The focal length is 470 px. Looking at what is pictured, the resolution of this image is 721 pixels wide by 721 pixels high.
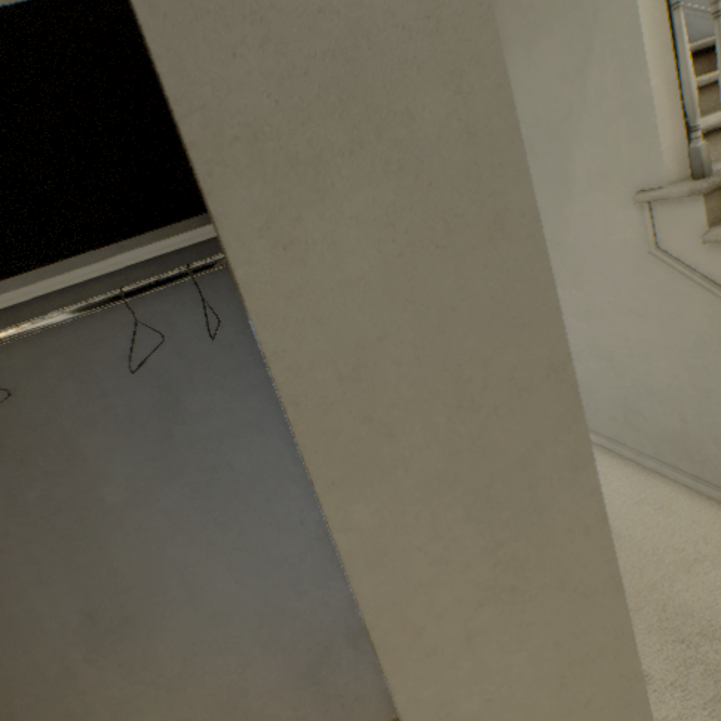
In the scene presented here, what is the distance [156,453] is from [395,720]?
126cm

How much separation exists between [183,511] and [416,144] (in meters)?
1.17

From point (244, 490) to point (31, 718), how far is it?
875mm

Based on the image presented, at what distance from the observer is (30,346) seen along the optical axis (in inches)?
44.4

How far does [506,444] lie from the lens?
755 mm

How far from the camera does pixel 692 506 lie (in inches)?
92.1

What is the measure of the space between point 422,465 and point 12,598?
4.13 ft

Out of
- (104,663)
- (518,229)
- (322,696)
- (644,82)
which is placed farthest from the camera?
(644,82)

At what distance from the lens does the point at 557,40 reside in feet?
6.78

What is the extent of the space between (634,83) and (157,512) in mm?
2247

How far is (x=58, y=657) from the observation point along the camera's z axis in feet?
4.30

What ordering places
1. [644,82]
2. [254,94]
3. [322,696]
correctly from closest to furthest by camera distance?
[254,94] → [322,696] → [644,82]

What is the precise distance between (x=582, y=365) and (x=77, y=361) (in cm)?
256

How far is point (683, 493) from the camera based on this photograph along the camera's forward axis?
243 cm

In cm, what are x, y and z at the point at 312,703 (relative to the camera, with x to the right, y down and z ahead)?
(-17, 111, 160)

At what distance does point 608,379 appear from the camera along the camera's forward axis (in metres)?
2.65

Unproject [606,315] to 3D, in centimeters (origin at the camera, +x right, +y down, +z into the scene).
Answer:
(121, -23, 248)

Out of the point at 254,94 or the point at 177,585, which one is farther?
the point at 177,585

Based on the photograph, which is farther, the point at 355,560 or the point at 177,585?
the point at 177,585

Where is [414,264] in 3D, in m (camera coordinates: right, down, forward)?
(0.07, -0.13, 0.65)

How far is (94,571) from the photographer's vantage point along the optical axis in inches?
50.9

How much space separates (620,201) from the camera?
2122 millimetres

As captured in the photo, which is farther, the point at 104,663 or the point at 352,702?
the point at 352,702
